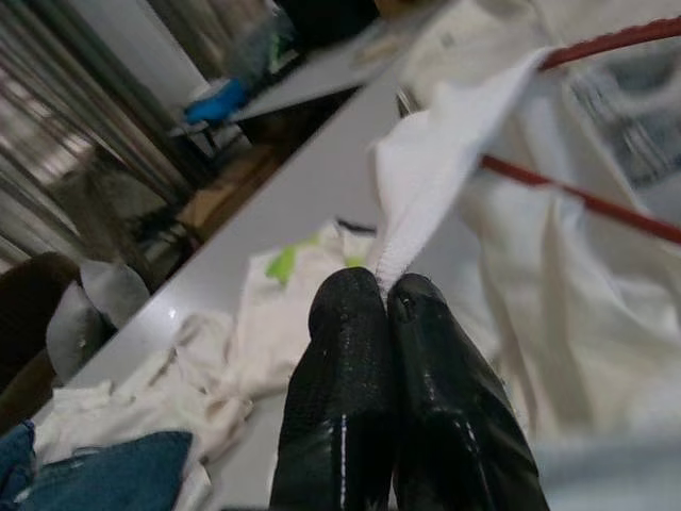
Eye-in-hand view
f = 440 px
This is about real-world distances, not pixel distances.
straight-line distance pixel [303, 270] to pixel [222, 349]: 12.3 cm
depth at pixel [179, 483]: 35.2 cm
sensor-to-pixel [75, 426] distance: 49.3 cm
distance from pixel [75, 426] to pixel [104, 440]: 9.3 cm
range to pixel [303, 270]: 47.7 cm
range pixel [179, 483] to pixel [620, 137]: 42.5 cm
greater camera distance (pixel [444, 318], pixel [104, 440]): pixel [104, 440]
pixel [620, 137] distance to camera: 29.8 cm
